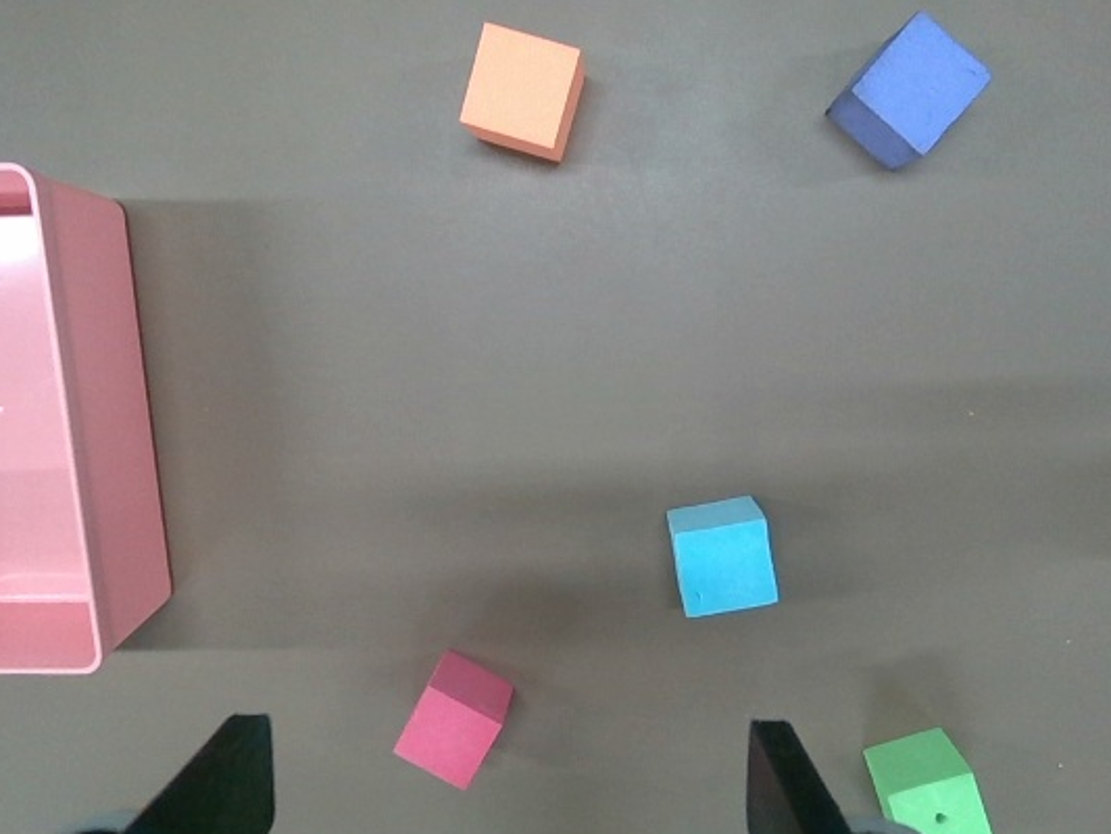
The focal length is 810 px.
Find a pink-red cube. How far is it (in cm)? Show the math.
Pixel: (449, 734)
Edge pixels: (429, 772), (484, 669)
Size in pixels = √((484 - 429)² + (772 - 669)²) = 117 px
True size ≈ 8.0 cm
Distance from the camera = focal length × true size / size in pixels = 810 × 8.0 / 117 = 55.4 cm
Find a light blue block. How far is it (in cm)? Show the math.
Pixel: (722, 547)
Edge pixels: (714, 504), (732, 608)
Size in pixels = √((732 - 714)² + (608 - 504)²) = 106 px
True size ≈ 7.3 cm
Distance from the camera = focal length × true size / size in pixels = 810 × 7.3 / 106 = 55.8 cm
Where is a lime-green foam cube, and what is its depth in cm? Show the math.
Pixel: (926, 789)
Edge pixels: (885, 813), (976, 782)
Size in pixels = √((976 - 885)² + (813 - 782)²) = 96 px
True size ≈ 6.5 cm
Distance from the camera = focal length × true size / size in pixels = 810 × 6.5 / 96 = 54.8 cm
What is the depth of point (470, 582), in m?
0.604
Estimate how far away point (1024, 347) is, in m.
0.552
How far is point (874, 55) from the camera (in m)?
0.527
